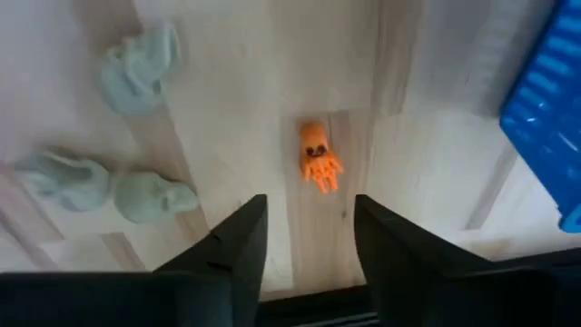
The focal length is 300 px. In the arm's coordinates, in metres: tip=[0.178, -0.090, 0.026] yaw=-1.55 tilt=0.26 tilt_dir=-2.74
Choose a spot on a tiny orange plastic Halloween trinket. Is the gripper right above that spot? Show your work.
Tiny orange plastic Halloween trinket: at (321, 166)
Where the gripper would land: (305, 166)
Error right in the picture ≈ 0.007 m
Error up in the picture ≈ 0.000 m
Picture right, in the arm's axes = (cos(yaw), sin(yaw)) = (cos(-1.55), sin(-1.55)) = (0.021, -1.000)
Picture up, in the arm's axes = (-sin(yaw), cos(yaw)) = (1.000, 0.021)
Move = error right * picture right + error up * picture up = 0.007 * (0.021, -1.000) + 0.000 * (1.000, 0.021) = (0.000, -0.007) m
Target = tip + move = (0.178, -0.090) + (0.000, -0.007) = (0.178, -0.097) m
Length of the move = sqrt(0.000^2 + (-0.007)^2) = 0.007 m
Lined up (within 0.02 m)? 0.007 < 0.02, so yes
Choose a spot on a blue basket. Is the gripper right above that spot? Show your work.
Blue basket: at (541, 110)
Where the gripper would land: (305, 166)
Error right in the picture ≈ 0.093 m
Error up in the picture ≈ 0.028 m
Picture right, in the arm's axes = (cos(yaw), sin(yaw)) = (cos(-1.55), sin(-1.55)) = (0.021, -1.000)
Picture up, in the arm's axes = (-sin(yaw), cos(yaw)) = (1.000, 0.021)
Move = error right * picture right + error up * picture up = 0.093 * (0.021, -1.000) + 0.028 * (1.000, 0.021) = (0.030, -0.092) m
Target = tip + move = (0.178, -0.090) + (0.030, -0.092) = (0.208, -0.182) m
Length of the move = sqrt(0.030^2 + (-0.092)^2) = 0.097 m
Lined up (within 0.02 m)? 0.097 >= 0.02, so no
